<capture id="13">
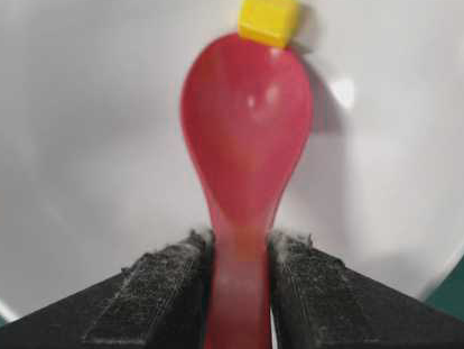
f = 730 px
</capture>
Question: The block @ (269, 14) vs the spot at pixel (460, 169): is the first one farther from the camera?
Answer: Yes.

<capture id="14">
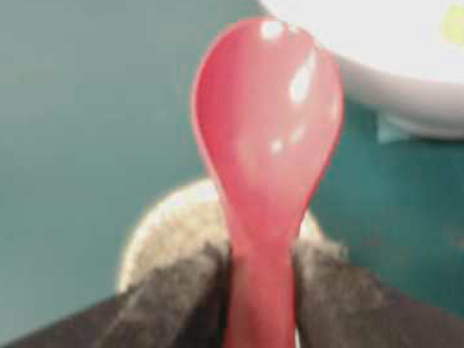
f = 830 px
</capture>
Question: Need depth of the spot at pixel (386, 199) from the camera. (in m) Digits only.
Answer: 0.29

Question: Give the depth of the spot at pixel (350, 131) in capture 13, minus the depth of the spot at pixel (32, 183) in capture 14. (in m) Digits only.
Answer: -0.09

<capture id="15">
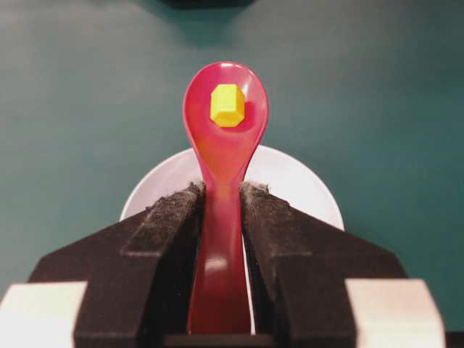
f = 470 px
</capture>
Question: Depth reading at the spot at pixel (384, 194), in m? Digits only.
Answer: 0.42

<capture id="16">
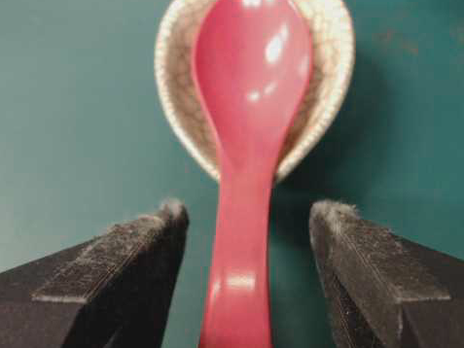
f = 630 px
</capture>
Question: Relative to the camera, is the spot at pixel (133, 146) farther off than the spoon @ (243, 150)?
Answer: Yes.

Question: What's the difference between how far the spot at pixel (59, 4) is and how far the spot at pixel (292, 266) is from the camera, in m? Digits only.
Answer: 0.07

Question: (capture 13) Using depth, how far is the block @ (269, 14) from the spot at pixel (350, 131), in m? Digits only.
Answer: 0.04

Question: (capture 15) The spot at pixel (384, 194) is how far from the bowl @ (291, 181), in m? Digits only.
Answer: 0.10

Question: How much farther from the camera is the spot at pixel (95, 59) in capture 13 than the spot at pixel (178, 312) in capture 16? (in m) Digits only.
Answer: 0.05

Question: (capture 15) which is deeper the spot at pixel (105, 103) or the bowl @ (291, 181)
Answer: spot at pixel (105, 103)

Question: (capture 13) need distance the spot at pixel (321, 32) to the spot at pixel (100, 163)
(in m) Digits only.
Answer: 0.08

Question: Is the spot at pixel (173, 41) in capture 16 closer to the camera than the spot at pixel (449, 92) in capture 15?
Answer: Yes.

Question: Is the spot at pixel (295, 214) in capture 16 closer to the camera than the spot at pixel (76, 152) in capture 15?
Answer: Yes.

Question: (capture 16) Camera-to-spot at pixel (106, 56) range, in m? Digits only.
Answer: 0.24

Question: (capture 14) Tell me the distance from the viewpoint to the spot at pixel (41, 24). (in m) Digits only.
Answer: 0.38

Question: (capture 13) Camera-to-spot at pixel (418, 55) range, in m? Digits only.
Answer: 0.20

